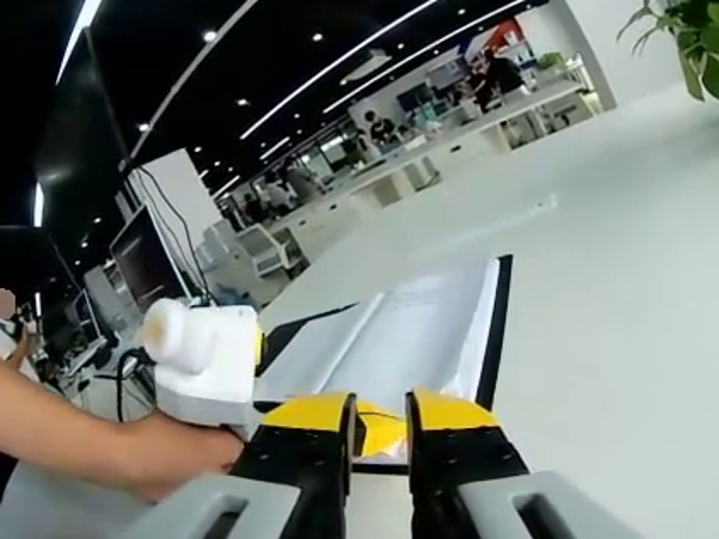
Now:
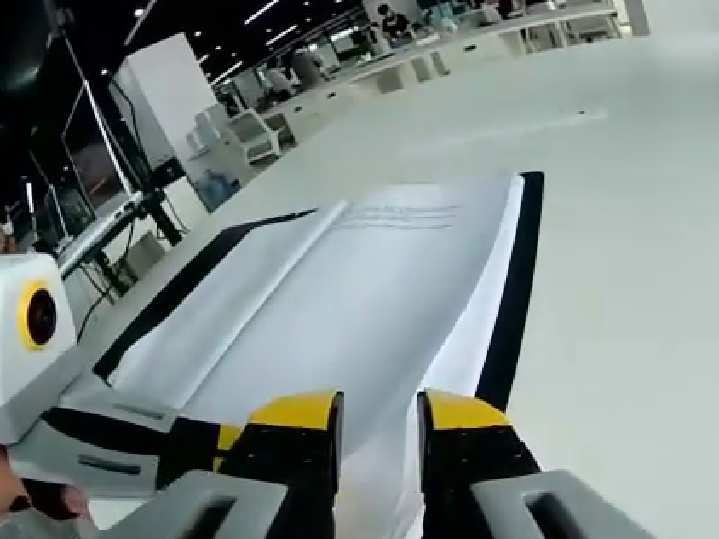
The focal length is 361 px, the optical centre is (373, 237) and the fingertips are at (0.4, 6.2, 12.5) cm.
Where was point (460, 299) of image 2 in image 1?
[454, 354]
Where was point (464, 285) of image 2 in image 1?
[454, 343]
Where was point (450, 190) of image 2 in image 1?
[443, 277]
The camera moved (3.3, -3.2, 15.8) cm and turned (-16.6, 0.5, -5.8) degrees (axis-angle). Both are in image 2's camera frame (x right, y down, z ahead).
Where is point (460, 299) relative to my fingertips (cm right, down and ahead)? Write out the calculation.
In image 1: (454, 354)
Lens distortion: too large to triangulate
Depth by eye: about 19.7 cm
Right of the camera: about 4.9 cm
Down from the camera: about 3.5 cm
Offset = (right, down, depth) - fingertips = (4.9, 3.5, 19.7) - (0.4, 6.2, 12.5) = (4.5, -2.7, 7.2) cm
Between the fingers? no
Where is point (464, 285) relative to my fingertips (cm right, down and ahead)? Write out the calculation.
In image 1: (454, 343)
Lens distortion: too large to triangulate
Depth by eye: about 20.5 cm
Right of the camera: about 5.3 cm
Down from the camera: about 2.8 cm
Offset = (right, down, depth) - fingertips = (5.3, 2.8, 20.5) - (0.4, 6.2, 12.5) = (4.9, -3.4, 8.0) cm
Between the fingers? no
